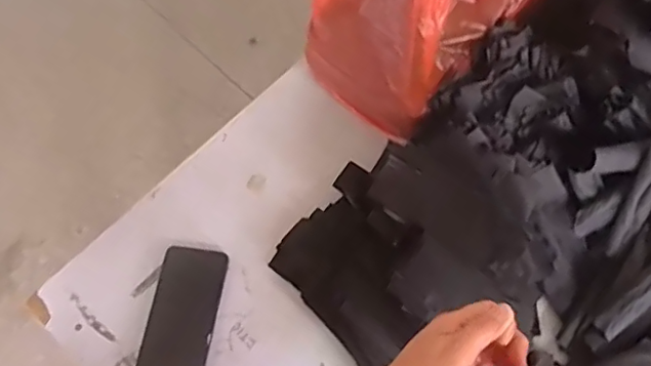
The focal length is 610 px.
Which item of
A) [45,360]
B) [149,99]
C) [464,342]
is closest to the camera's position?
[464,342]

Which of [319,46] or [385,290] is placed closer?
[385,290]

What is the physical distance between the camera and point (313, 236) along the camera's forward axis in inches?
29.38

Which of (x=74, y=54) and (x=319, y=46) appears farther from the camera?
(x=74, y=54)

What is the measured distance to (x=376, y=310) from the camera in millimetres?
670

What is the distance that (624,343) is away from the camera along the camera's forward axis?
648mm

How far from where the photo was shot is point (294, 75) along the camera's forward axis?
0.841 meters

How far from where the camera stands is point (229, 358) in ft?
2.386

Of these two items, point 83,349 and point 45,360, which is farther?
point 45,360

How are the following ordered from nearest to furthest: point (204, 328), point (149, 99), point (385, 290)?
point (385, 290) → point (204, 328) → point (149, 99)

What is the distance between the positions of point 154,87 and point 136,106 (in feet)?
0.262

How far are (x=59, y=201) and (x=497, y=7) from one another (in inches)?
60.74

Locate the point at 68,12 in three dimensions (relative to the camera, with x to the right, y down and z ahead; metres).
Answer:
(-0.803, -0.533, 1.987)

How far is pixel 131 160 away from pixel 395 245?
1.342 m

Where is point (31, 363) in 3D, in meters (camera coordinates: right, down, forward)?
(-0.695, 0.430, 1.486)

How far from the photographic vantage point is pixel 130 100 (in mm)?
1907

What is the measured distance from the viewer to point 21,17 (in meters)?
2.073

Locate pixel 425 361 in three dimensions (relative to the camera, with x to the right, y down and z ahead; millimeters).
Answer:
(73, 129, 432)

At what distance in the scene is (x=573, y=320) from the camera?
27.30 inches

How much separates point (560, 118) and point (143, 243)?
528 mm

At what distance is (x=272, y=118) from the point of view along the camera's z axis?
0.819 m

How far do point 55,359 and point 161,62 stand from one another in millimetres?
885

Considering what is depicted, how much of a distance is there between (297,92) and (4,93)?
160.5cm
